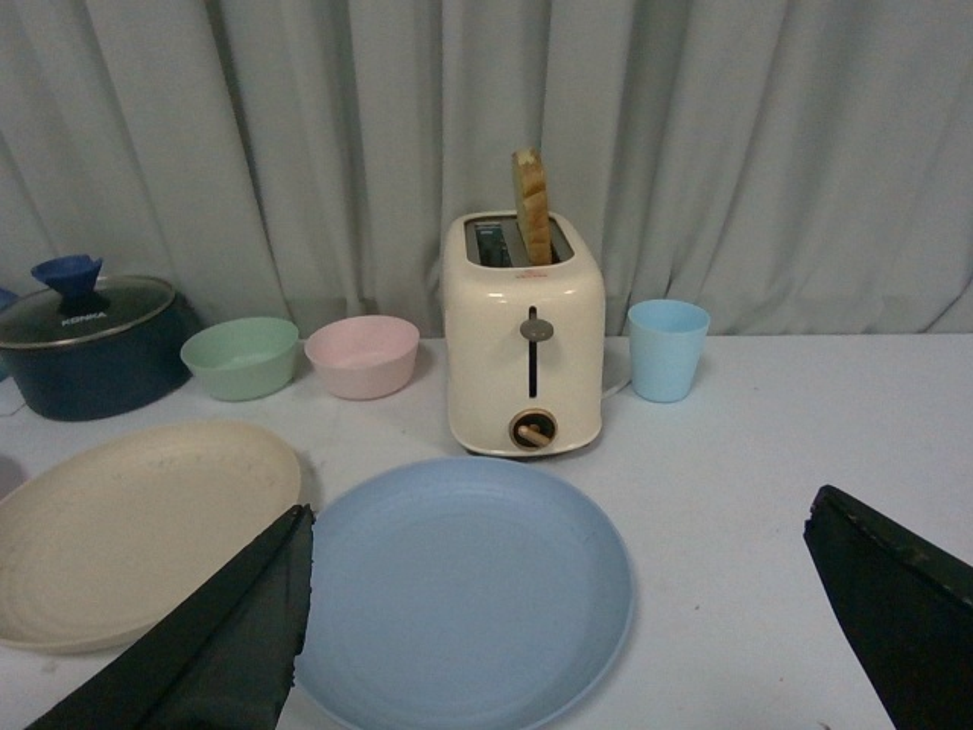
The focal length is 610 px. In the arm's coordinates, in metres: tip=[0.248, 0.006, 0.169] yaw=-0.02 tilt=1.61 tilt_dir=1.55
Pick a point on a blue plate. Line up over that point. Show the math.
Blue plate: at (464, 595)
Where the gripper would land: below the picture
Error right in the picture ≈ -0.031 m
Error up in the picture ≈ 0.204 m
Picture right, in the arm's axes = (cos(yaw), sin(yaw)) = (cos(-0.02), sin(-0.02)) = (1.000, -0.020)
Picture up, in the arm's axes = (-sin(yaw), cos(yaw)) = (0.020, 1.000)
Move = error right × picture right + error up × picture up = -0.031 × (1.000, -0.020) + 0.204 × (0.020, 1.000) = (-0.027, 0.205) m
Target = tip + move = (0.248, 0.006) + (-0.027, 0.205) = (0.221, 0.211) m
Length of the move = √((-0.027)² + 0.205²) = 0.207 m
Lined up already (within 0.02 m)? 0.207 ≥ 0.02, so no
